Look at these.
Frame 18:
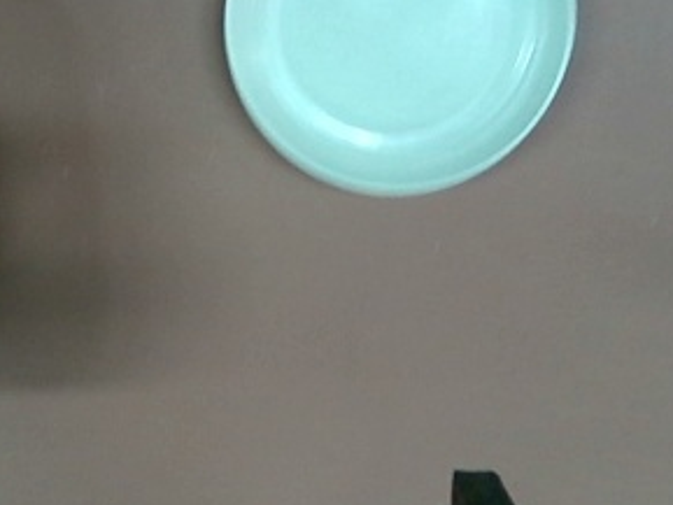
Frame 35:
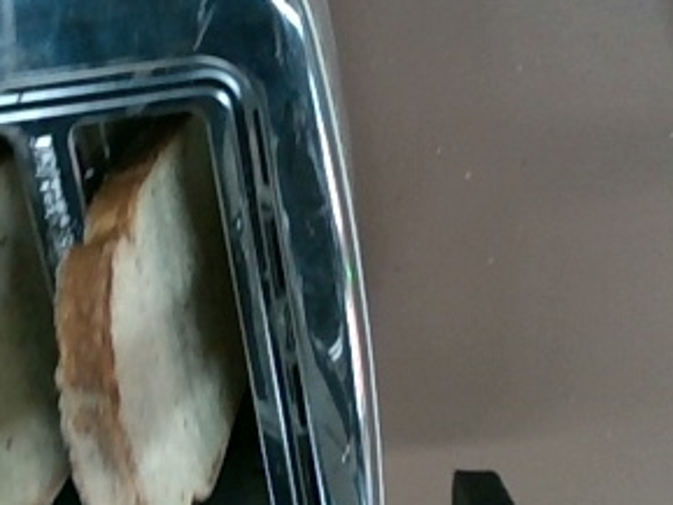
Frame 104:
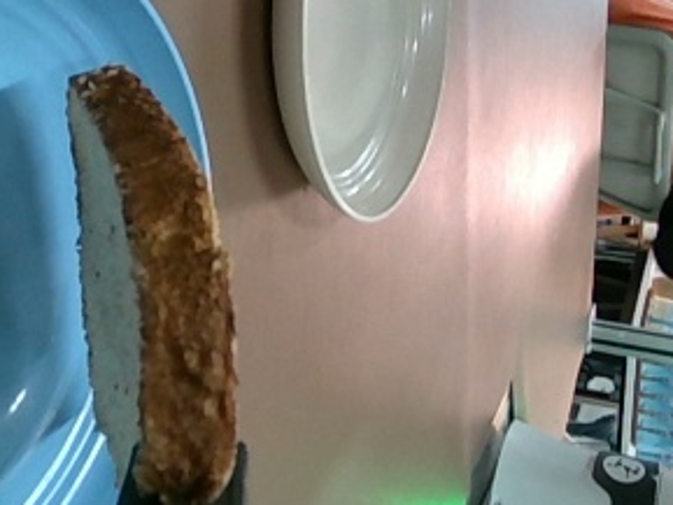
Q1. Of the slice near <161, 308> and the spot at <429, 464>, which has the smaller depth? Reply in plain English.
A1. The nearer one is the slice near <161, 308>.

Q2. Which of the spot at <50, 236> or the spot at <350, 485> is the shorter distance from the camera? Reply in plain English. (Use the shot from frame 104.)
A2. Going with the spot at <50, 236>.

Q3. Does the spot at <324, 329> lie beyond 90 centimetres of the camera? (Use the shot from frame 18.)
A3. No.

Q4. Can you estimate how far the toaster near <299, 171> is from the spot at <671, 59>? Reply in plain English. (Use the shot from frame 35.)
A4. It comes to 24.4 centimetres.

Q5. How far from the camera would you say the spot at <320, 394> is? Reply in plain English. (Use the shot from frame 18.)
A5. The spot at <320, 394> sits about 60.7 centimetres away.

